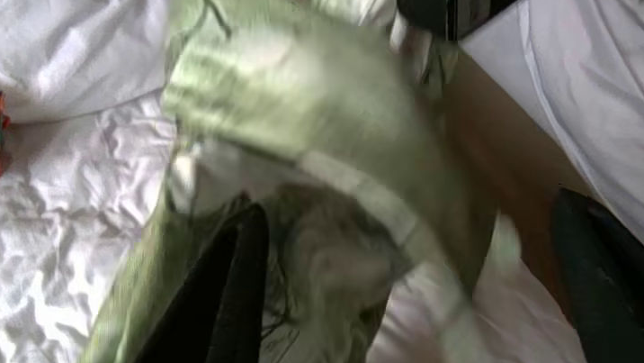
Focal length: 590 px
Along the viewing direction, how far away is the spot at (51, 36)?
838 mm
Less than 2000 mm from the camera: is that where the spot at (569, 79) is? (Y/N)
Y
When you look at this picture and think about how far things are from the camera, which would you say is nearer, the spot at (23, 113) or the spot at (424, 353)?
The spot at (424, 353)
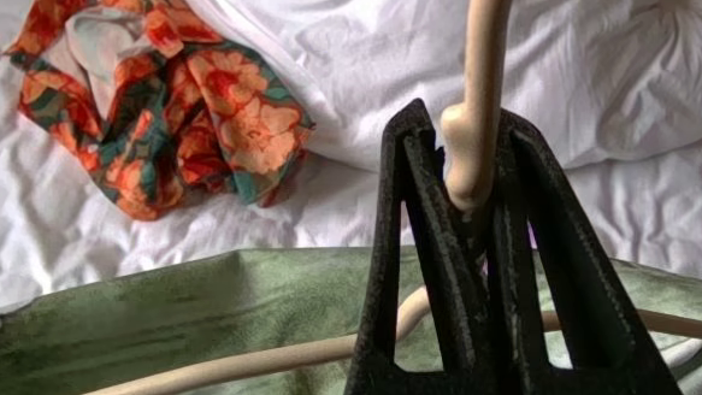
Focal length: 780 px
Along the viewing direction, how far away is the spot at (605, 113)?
904 mm
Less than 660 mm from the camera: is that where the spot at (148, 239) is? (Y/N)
N
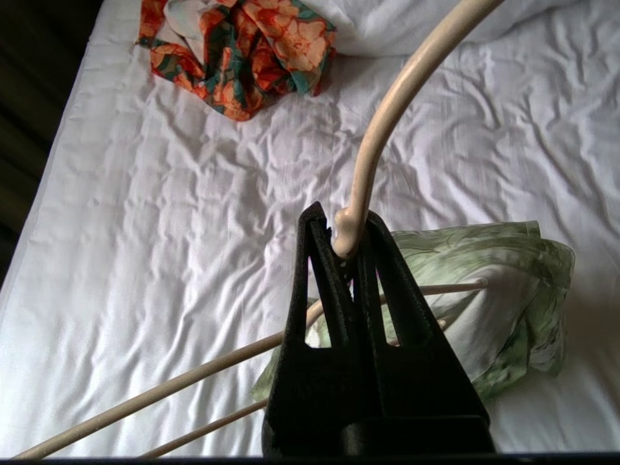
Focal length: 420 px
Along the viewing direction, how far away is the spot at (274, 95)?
768 mm
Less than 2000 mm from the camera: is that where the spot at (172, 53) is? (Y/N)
Y
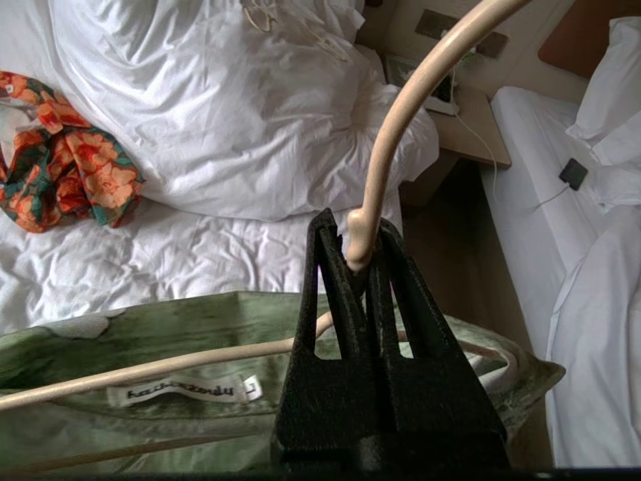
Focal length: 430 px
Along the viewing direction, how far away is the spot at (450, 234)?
1992 mm
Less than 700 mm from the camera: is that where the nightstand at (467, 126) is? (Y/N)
N
